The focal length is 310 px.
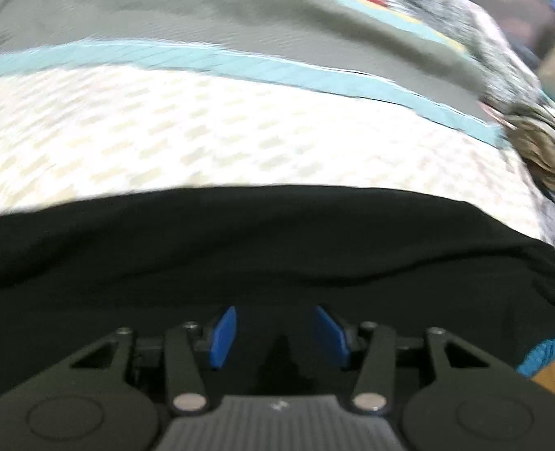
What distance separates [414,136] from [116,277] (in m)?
0.407

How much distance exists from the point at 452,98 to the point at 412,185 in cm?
40.6

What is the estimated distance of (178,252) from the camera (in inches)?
7.16

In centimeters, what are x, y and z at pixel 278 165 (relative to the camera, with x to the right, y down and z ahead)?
(0.1, -5.9, 30.1)

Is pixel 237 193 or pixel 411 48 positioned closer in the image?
pixel 237 193

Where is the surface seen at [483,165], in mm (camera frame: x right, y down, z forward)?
(357, -109, 438)

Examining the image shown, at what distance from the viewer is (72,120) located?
0.843ft

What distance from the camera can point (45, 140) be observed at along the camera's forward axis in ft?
0.762

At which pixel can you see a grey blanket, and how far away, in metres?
(230, 20), 0.466 metres

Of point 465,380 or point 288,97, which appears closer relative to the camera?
point 465,380

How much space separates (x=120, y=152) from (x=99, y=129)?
0.149 ft

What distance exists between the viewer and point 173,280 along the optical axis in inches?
7.12

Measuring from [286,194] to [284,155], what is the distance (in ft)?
0.416

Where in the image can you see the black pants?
(272, 253)

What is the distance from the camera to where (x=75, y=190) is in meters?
0.218

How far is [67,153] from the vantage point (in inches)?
9.20

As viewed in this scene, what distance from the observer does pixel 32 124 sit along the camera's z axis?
0.787ft

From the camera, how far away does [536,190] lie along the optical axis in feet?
1.530

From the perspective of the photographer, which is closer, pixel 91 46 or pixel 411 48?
pixel 91 46

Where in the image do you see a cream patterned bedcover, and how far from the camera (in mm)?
[189, 134], 292 mm
